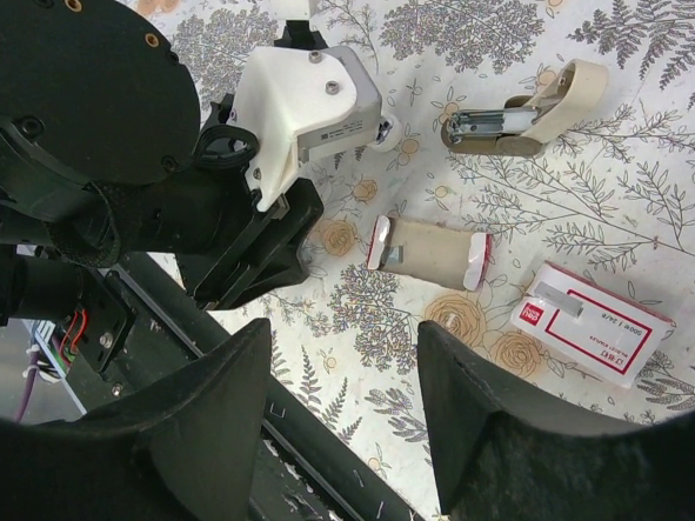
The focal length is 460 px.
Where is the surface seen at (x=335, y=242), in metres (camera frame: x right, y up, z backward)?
(-0.009, 0.013, -0.340)

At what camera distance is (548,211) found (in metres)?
0.272

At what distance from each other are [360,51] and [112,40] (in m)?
0.264

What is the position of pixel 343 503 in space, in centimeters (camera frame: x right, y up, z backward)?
(-0.2, -16.4, -30.4)

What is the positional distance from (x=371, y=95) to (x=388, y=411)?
195 millimetres

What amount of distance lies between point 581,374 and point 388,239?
0.143 metres

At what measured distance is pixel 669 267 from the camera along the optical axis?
0.237 m

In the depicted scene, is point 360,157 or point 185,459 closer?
point 185,459

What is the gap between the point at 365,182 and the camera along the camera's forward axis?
338 millimetres

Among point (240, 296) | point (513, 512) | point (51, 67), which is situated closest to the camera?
point (513, 512)

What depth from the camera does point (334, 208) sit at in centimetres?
34.7

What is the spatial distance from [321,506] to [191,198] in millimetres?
222

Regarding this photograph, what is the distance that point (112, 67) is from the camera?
0.427 feet

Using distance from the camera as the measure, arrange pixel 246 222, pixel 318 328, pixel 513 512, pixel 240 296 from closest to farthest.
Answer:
pixel 513 512 → pixel 246 222 → pixel 240 296 → pixel 318 328

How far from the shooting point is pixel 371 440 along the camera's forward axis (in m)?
0.298

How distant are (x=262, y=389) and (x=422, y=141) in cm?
23.5

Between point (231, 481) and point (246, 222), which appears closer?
point (231, 481)

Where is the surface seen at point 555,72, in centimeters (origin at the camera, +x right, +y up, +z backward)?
(12.8, 11.6, -28.5)

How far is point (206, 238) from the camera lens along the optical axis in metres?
0.234

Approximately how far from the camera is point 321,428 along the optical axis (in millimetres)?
324

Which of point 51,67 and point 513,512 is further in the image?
point 51,67

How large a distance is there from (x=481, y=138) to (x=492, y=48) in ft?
0.235

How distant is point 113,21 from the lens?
132 mm
